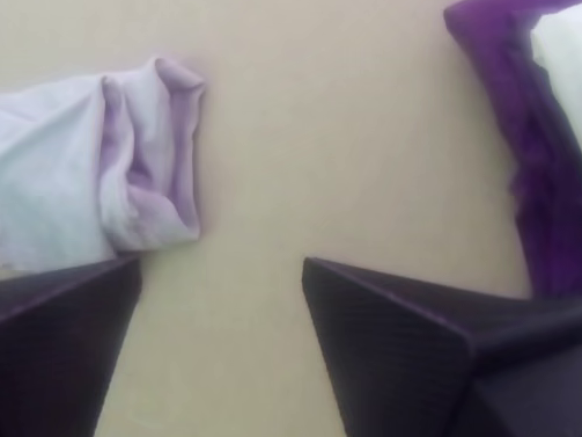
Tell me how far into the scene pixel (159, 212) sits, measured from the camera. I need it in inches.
Depth: 10.2in.
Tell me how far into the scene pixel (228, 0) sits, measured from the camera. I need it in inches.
Depth: 10.6in.
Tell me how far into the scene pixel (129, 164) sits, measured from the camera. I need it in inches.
Depth: 9.9in.
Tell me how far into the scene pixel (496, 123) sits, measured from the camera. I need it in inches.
Depth: 9.4in.
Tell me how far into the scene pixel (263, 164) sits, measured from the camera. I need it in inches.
Depth: 10.8in.
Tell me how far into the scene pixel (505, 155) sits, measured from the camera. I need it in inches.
Depth: 9.4in.
